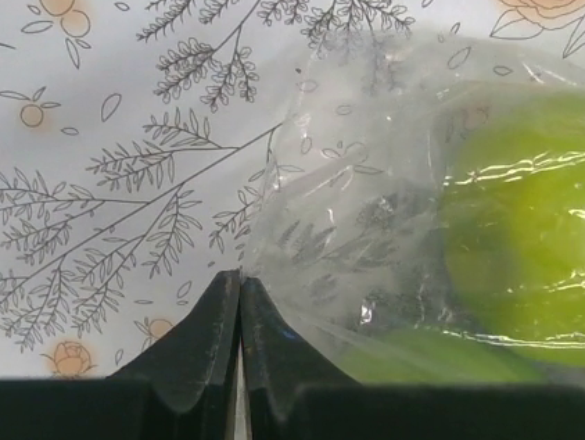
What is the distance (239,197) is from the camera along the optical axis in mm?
201

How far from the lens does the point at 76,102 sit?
18.6 centimetres

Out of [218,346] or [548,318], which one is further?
[548,318]

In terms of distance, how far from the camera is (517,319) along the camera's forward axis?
19.3cm

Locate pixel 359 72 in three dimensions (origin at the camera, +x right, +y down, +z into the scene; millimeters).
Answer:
(22, -49, 184)

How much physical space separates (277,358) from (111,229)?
138 millimetres

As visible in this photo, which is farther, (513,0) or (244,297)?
(513,0)

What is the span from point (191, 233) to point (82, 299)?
0.056m

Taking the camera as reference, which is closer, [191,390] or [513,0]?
[191,390]

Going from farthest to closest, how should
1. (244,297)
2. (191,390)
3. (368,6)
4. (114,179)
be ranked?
(114,179) → (368,6) → (244,297) → (191,390)

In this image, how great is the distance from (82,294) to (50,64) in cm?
9.2

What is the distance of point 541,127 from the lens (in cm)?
18.4

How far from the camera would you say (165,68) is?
0.598ft

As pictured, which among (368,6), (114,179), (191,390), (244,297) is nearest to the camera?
(191,390)

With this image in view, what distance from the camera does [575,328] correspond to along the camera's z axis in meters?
0.194

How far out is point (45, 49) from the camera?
7.04 inches

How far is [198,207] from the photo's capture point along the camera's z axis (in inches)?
7.95

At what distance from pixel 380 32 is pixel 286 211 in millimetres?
68

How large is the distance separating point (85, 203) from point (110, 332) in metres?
0.058

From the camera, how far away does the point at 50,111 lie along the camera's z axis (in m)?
0.187

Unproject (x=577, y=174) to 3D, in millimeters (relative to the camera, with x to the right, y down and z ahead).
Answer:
(91, -15, 183)

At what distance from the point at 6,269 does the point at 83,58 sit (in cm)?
9.3

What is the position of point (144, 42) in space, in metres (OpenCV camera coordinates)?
(-0.050, -0.060, 0.179)
